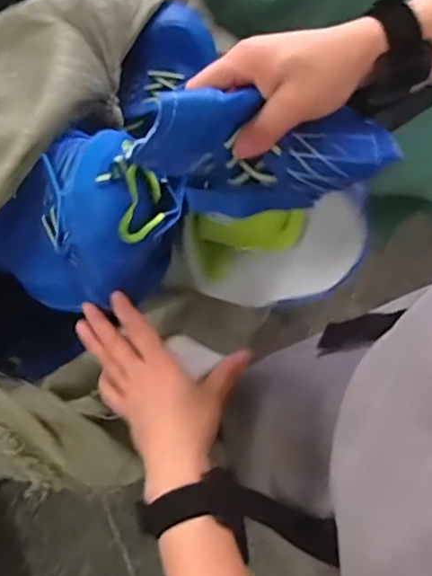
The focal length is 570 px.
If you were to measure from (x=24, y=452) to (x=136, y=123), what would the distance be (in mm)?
388

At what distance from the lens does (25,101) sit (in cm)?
57.6

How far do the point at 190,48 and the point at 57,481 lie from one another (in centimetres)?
52.4

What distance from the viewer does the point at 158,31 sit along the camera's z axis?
0.664m

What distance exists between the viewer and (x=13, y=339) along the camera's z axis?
2.205 feet

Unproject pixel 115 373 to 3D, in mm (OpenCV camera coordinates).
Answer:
(-87, 70, 479)

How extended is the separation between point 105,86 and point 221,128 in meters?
0.275

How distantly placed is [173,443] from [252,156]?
21.3cm

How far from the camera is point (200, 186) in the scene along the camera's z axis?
1.374 feet

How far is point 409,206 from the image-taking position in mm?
1459

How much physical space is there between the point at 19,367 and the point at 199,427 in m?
0.309

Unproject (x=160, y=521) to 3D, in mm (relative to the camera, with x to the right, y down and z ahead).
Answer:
(-42, 163, 414)

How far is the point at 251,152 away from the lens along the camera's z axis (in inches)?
15.21

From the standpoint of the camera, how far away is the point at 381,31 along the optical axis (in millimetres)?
354

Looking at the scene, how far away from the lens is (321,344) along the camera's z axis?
62.1cm

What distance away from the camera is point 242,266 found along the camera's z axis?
1.775 feet

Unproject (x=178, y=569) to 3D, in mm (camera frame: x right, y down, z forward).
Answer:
(-28, 182, 388)
